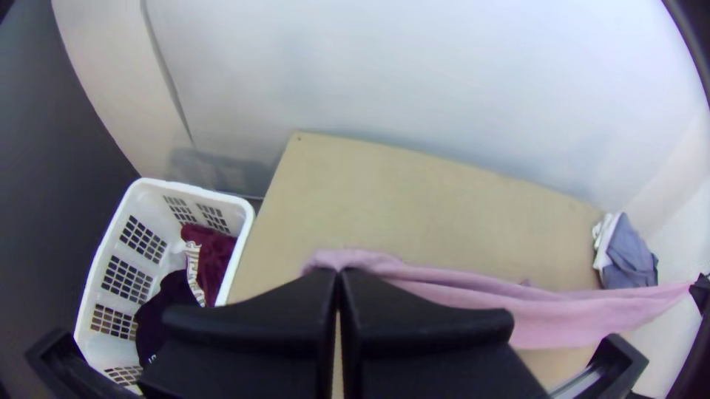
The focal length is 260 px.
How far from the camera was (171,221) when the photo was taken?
2.162 ft

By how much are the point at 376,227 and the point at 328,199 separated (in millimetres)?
119

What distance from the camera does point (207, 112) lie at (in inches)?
26.37

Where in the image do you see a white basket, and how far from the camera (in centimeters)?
(247,214), 52.0 centimeters

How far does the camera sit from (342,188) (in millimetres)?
563

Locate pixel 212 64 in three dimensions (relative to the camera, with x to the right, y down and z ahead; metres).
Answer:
(-0.319, -0.358, 0.526)

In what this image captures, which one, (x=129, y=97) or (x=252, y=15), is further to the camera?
(x=129, y=97)

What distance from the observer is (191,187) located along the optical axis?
54.6 cm

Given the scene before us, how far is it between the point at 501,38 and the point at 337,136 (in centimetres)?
48.4

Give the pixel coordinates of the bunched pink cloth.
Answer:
(458,289)

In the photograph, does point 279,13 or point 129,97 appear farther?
point 129,97

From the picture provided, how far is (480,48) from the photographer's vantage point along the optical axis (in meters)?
0.388

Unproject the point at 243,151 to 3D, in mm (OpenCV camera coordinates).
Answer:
(-310, -175, 798)

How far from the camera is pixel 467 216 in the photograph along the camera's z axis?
0.537 m

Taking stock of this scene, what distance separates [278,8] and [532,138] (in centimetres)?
69.8

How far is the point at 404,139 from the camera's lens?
644 mm

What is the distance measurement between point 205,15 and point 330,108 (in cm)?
40.0

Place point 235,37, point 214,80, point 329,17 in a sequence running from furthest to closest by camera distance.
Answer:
point 214,80
point 235,37
point 329,17

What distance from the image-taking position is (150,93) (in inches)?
24.27
